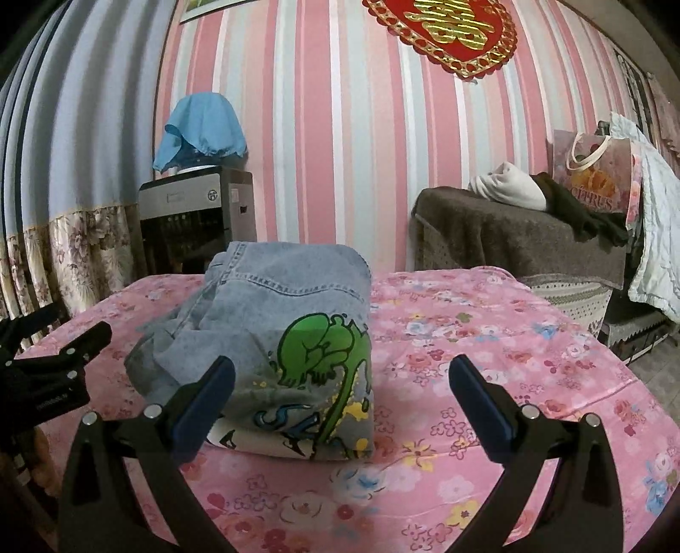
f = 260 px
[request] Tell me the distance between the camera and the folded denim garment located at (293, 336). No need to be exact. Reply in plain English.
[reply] It's roughly 24 cm from the lens.
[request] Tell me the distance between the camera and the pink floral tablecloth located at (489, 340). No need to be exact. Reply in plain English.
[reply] It's roughly 29 cm from the lens.
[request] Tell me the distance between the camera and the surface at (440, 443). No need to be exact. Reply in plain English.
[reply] It's roughly 16 cm from the lens.
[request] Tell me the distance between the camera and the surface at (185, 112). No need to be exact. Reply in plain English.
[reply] It's roughly 64 cm from the lens.
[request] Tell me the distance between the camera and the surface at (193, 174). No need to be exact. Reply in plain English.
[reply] It's roughly 66 cm from the lens.
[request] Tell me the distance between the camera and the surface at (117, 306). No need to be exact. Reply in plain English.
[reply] It's roughly 43 cm from the lens.
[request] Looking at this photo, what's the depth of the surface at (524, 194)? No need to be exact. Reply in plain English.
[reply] I'd estimate 64 cm.
